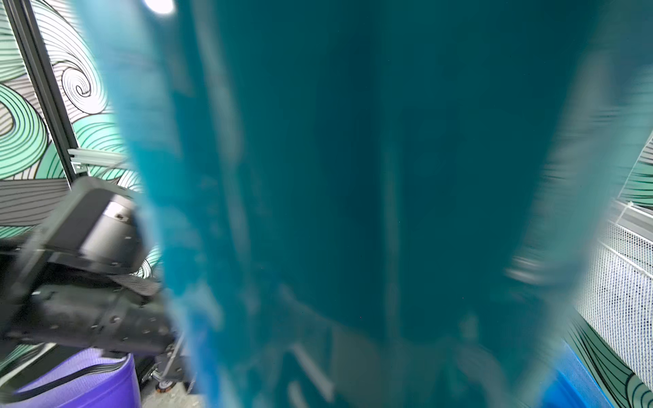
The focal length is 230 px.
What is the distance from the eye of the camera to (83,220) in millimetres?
166

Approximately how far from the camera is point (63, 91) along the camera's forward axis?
0.523 metres

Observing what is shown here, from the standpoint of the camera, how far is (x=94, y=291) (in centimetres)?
17.8

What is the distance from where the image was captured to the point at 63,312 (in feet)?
0.550

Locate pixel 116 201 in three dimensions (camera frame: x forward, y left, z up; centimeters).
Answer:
(18.1, 17.1, 0.0)

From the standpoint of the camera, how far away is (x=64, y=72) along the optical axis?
0.516 metres

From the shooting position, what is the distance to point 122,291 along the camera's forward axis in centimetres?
18.8

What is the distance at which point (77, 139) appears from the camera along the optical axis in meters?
0.557

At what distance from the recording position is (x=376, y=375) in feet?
0.272

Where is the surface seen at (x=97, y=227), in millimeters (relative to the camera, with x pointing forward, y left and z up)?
(171, 176, -18)

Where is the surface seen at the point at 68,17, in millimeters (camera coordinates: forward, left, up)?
(494, 570, 372)

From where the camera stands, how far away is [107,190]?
7.09 inches

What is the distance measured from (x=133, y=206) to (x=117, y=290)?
6.6cm
